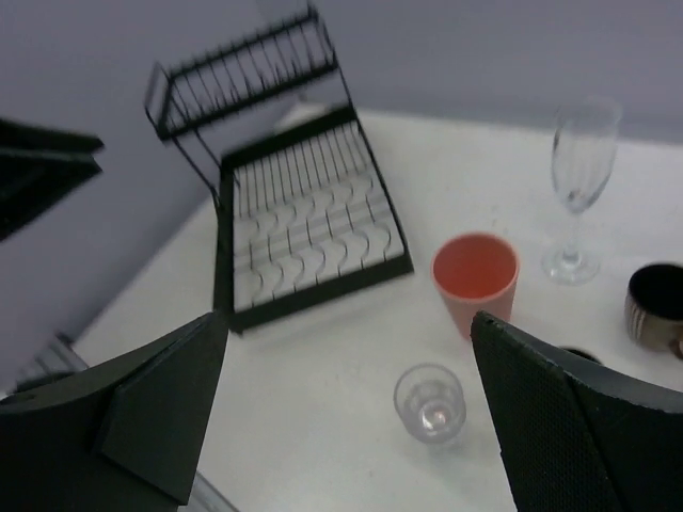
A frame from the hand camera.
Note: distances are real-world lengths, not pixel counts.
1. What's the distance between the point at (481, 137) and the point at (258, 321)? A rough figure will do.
about 18 inches
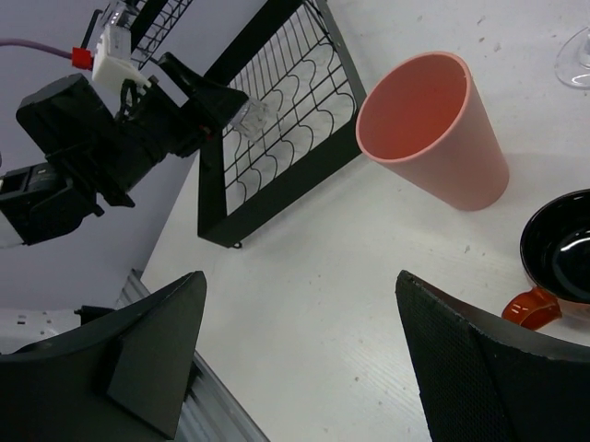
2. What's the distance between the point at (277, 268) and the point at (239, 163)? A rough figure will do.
about 9 inches
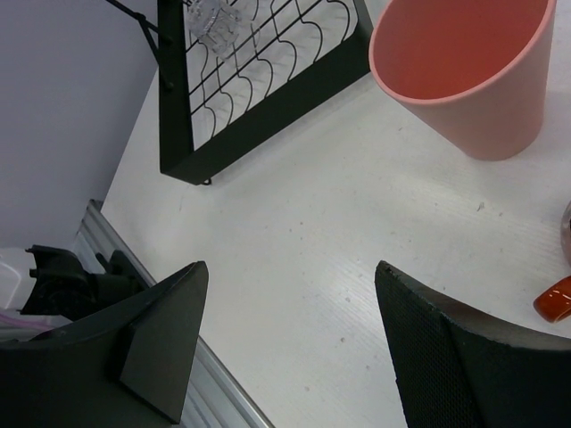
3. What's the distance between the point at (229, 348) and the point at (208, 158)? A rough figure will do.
about 9 inches
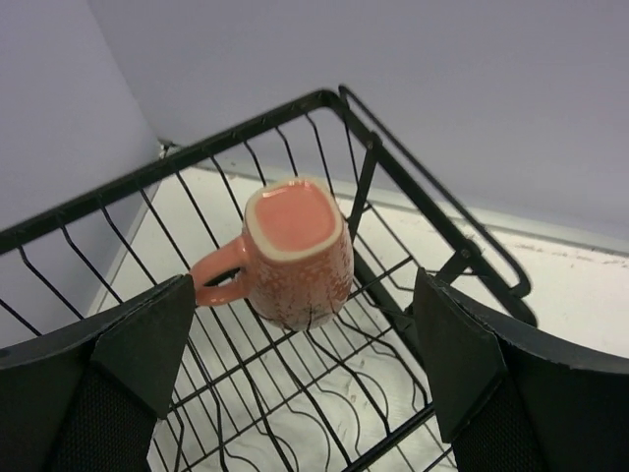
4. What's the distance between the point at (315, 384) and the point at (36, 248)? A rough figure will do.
about 13 inches
